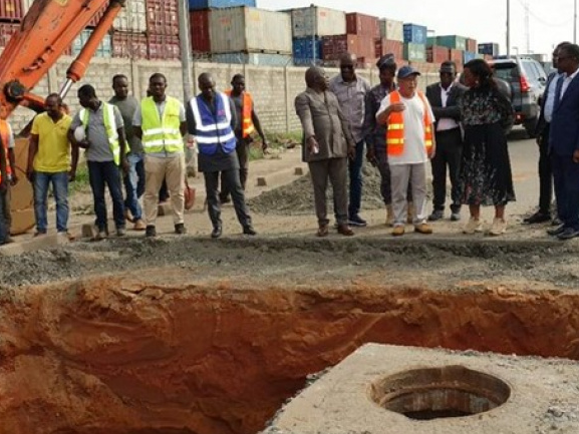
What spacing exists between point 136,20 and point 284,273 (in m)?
21.4

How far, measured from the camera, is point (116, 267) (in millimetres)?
7400

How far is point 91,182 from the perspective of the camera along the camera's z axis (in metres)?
8.44

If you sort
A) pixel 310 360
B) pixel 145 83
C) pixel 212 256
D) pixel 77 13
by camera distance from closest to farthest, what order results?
pixel 310 360 < pixel 212 256 < pixel 77 13 < pixel 145 83

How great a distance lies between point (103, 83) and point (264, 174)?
15.3 feet

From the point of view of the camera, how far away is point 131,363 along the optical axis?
22.1 ft

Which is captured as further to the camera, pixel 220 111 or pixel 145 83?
pixel 145 83

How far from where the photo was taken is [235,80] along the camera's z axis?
10.0 m

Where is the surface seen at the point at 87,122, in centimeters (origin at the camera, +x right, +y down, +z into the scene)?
(-224, -105, 828)

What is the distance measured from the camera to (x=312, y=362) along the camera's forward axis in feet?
20.3

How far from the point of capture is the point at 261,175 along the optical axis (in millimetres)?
14645

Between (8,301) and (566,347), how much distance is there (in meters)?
4.85

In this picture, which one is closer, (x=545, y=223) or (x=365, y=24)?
(x=545, y=223)

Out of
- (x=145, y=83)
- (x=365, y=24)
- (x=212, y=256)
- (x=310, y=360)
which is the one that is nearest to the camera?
(x=310, y=360)

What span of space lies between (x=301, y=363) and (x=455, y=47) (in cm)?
5138

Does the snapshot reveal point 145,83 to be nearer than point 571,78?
No

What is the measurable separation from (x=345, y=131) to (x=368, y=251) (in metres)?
1.28

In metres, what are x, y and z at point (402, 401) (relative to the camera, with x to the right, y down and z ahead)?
(0.61, 1.00, 4.01)

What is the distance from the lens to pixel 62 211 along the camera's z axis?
8.53 m

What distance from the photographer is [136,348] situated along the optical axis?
6655 millimetres

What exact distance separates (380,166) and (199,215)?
3.11 m

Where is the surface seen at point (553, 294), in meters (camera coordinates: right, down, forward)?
(2.00, 0.58, 5.57)

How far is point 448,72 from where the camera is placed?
7853 mm
